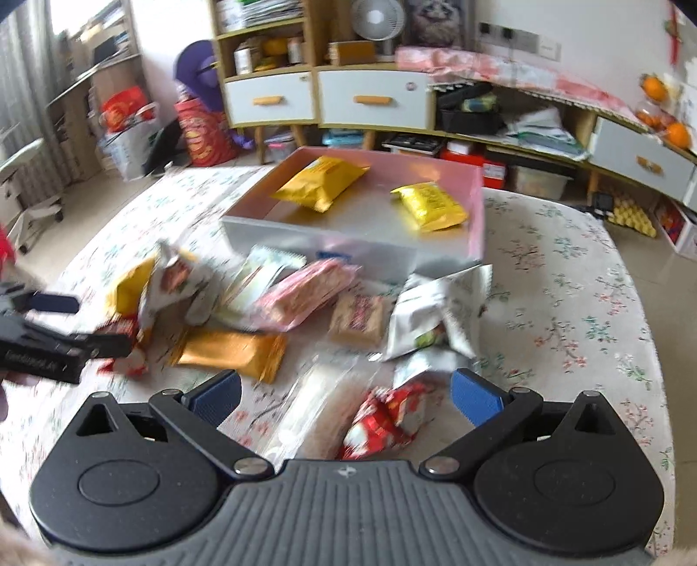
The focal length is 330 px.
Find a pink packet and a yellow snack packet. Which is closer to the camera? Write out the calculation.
Pink packet: at (303, 291), depth: about 24.2 cm
Yellow snack packet: at (434, 209), depth: about 33.5 cm
Depths: 24.2 < 33.5
Answer: pink packet
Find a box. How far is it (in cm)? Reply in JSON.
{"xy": [342, 52], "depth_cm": 81.8}
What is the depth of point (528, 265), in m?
0.30
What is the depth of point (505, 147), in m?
0.88
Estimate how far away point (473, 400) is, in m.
0.11
